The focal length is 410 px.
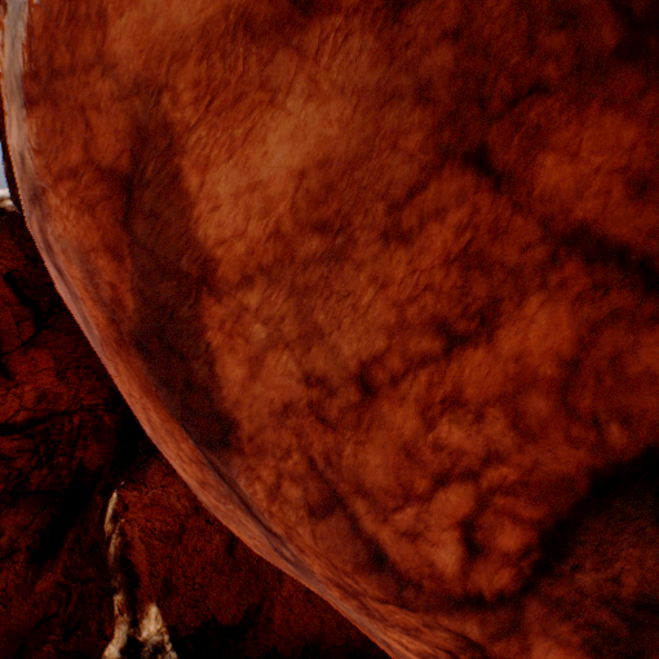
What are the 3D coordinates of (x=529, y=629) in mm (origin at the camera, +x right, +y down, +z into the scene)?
(984, 1476, 2020)

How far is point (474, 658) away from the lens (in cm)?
236

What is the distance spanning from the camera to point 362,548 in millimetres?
2389

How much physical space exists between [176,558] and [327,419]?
910cm

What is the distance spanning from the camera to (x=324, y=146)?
258 centimetres

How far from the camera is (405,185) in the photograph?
233cm

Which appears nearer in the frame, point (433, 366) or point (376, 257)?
point (433, 366)

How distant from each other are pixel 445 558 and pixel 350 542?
1.81 feet

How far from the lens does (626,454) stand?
1.70m

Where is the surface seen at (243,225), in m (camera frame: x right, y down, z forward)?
(-0.55, -0.67, 2.66)

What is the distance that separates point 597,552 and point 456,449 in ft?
2.37

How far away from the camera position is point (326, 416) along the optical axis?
2.52 meters

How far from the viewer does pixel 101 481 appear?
40.2 feet

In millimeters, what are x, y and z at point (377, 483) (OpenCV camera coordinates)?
(276, 871, 2336)

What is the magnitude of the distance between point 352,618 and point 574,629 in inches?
118

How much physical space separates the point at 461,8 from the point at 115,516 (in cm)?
1126

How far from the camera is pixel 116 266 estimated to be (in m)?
2.95

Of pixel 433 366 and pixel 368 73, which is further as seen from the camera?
pixel 368 73

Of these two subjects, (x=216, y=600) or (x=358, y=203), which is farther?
(x=216, y=600)

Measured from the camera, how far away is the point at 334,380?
2.50 meters

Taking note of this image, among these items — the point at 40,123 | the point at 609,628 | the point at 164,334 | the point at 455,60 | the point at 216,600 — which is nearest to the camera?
the point at 609,628

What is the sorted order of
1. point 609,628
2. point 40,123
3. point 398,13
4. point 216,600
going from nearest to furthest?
point 609,628
point 398,13
point 40,123
point 216,600

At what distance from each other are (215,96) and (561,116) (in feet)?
6.62
